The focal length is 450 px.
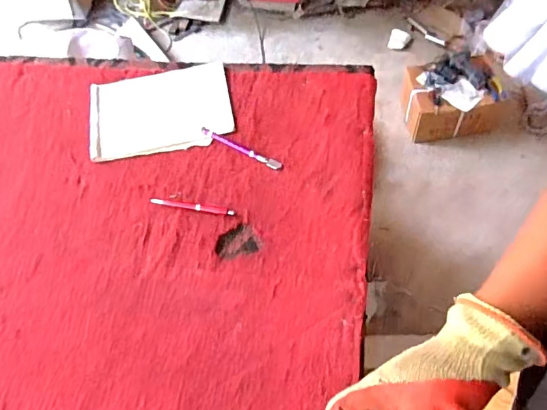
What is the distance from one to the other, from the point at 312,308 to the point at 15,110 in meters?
0.710

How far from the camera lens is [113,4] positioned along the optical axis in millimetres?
2418

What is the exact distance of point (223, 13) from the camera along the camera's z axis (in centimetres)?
231.3

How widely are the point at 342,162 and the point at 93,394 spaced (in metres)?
0.510

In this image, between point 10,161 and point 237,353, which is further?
point 10,161

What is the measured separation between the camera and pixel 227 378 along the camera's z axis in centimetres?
62.5

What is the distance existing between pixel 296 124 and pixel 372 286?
0.849 meters

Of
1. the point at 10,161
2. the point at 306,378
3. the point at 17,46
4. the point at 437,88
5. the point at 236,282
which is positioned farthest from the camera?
the point at 17,46

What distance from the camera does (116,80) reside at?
94.5 centimetres

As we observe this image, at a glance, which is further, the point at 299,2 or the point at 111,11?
the point at 111,11

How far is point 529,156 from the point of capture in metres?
1.671

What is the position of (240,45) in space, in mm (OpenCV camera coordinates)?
(-144, -758, 2187)

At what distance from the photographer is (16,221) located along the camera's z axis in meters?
0.805

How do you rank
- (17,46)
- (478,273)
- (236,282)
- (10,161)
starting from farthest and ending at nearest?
(17,46)
(478,273)
(10,161)
(236,282)

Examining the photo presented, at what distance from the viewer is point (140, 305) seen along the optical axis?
70.2cm

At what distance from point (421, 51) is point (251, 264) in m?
1.671

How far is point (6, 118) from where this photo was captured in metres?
0.935

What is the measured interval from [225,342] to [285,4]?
1.922 meters

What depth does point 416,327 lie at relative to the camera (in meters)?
1.434

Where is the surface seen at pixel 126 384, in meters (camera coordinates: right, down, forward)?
(-0.201, 0.250, 0.645)

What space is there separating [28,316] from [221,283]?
11.78 inches

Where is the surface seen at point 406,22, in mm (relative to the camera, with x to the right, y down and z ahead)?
(626, -854, 2071)

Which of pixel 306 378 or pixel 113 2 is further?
pixel 113 2
